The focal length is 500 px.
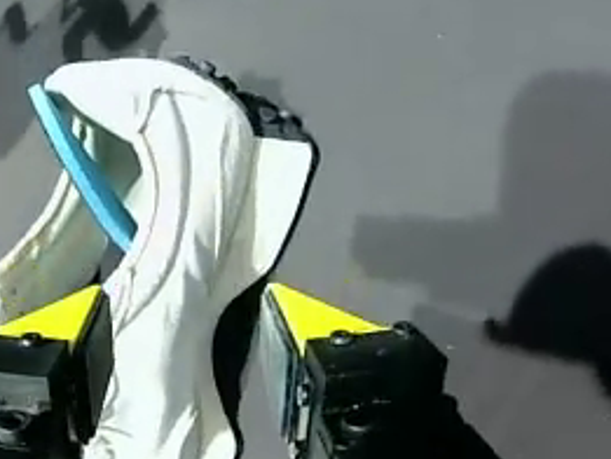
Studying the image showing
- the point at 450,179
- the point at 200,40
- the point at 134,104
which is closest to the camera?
the point at 134,104

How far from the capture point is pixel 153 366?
198mm

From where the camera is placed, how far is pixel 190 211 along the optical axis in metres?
0.194

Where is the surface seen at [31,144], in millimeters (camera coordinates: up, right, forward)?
(69, -239, 384)

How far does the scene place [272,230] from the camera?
0.248 metres

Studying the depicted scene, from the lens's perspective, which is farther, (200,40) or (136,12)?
(136,12)

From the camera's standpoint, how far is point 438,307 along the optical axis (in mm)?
223

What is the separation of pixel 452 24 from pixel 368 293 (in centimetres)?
13.6

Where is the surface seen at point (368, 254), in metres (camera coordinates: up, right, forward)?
(-0.012, 0.031, 0.241)

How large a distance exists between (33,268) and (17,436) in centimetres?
17.2

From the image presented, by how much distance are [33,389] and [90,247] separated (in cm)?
18.6

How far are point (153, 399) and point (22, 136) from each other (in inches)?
12.35

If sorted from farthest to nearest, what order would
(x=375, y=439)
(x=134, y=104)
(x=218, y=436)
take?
(x=218, y=436) → (x=134, y=104) → (x=375, y=439)

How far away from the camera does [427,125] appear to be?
0.230 m

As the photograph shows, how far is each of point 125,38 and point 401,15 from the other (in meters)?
0.217

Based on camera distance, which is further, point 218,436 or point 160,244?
point 218,436

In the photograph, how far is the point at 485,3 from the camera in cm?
21.6

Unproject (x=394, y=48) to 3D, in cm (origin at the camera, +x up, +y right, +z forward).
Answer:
(8.9, 4.8, 23.9)

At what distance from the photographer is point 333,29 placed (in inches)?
10.10

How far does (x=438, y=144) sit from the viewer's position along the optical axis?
8.95 inches

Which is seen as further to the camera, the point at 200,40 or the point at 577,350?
the point at 200,40

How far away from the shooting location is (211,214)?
202 mm

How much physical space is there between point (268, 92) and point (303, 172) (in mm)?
59
